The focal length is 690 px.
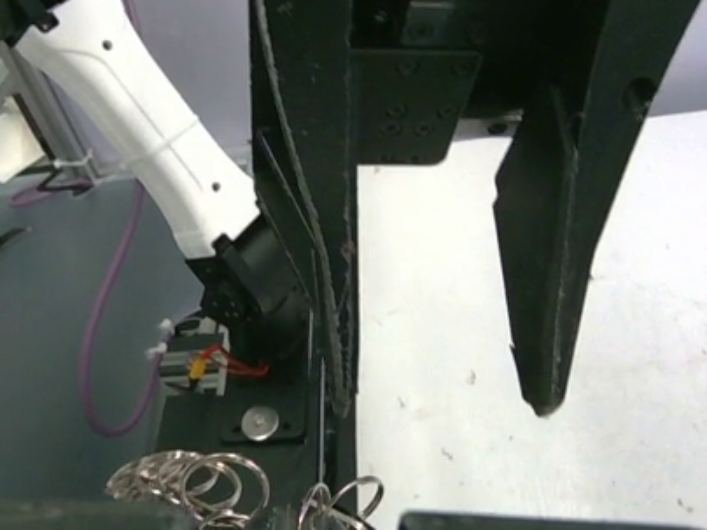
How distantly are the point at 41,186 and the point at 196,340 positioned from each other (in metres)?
0.314

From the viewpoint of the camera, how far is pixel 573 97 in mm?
159

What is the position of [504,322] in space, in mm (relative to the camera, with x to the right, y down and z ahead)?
(122, 46, 576)

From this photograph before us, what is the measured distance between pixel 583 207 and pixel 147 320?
0.523m

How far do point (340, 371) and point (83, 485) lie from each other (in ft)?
1.400

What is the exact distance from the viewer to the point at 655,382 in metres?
0.521

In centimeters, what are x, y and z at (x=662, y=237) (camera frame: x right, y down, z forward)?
(26.2, -2.5, 60.7)

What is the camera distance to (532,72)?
18.2cm

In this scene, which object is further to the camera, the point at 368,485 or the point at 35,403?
the point at 35,403

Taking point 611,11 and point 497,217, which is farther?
point 497,217

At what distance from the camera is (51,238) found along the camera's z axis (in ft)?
2.315

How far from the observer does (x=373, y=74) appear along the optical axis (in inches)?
6.98

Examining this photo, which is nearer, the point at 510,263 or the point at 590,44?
the point at 590,44

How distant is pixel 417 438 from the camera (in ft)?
1.711

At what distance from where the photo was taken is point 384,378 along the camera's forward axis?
0.558m

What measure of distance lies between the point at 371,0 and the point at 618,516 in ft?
1.344

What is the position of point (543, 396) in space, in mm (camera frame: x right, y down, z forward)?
(46, 31, 174)

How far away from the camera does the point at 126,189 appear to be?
2.441ft

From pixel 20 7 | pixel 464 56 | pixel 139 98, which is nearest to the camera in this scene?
pixel 464 56

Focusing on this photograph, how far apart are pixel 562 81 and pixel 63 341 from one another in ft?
1.831

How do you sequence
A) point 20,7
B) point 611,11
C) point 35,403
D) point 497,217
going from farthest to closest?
point 35,403
point 20,7
point 497,217
point 611,11

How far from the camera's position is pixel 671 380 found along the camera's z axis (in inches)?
20.49

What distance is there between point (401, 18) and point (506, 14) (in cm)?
2.5
